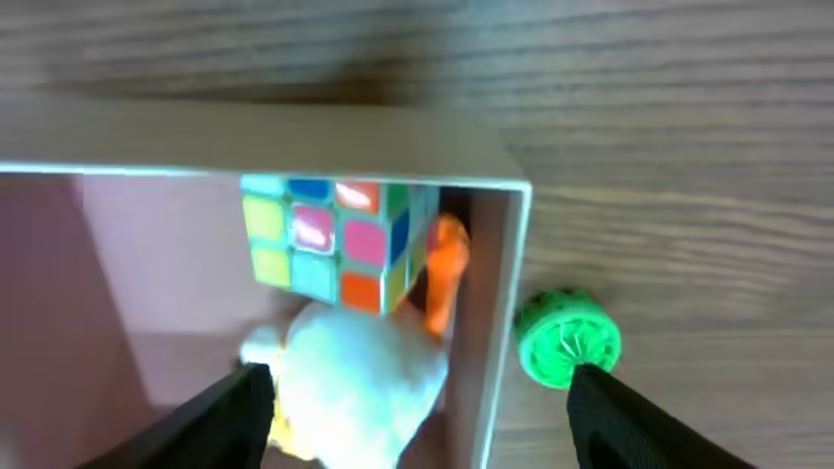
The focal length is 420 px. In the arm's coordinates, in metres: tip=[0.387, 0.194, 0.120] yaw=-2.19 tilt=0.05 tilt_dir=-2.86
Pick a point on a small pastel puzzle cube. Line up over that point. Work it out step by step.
Small pastel puzzle cube: at (336, 229)
Where the gripper would land: (407, 249)
Offset right in the image ≈ -0.024 m
Offset up in the image ≈ 0.010 m
Image right, in the arm's axes = (cos(yaw), sin(yaw)) = (cos(-2.19), sin(-2.19)) = (-0.580, -0.814)
Image up, in the arm's axes = (-sin(yaw), cos(yaw)) = (0.814, -0.580)
Move = offset right × image right + offset up × image up = -0.024 × (-0.580, -0.814) + 0.010 × (0.814, -0.580) = (0.022, 0.014) m
Target = tip + move = (0.387, 0.194) + (0.022, 0.014) = (0.409, 0.208) m
Length of the move = √(0.022² + 0.014²) = 0.026 m
Lined up already (within 0.02 m)? 0.026 ≥ 0.02, so no
